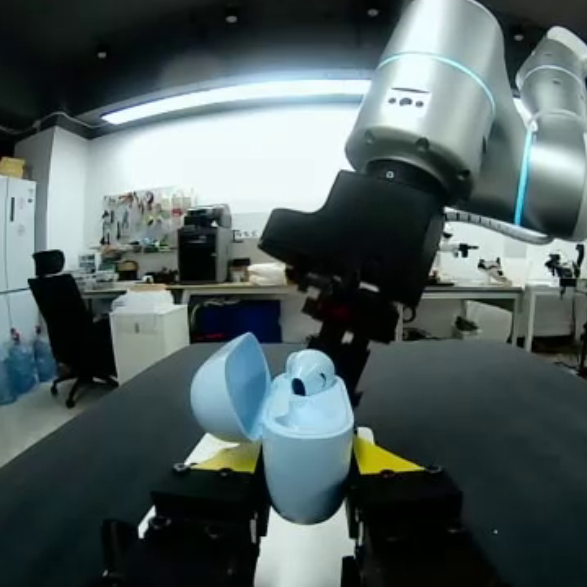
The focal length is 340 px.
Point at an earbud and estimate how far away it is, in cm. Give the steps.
Position in the image: (308, 369)
Opposite edges: (288, 377), (334, 366)
Apparent size = sqrt((334 - 288)^2 + (377 - 366)^2) = 47 px
Real size ≈ 1.5 cm
Distance = focal length * real size / apparent size = 340 * 1.5 / 47 = 10.9 cm
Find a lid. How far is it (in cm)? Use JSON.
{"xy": [220, 418], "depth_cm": 10.0}
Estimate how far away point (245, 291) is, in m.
2.534
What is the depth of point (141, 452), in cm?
27.5
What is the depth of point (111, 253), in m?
3.169
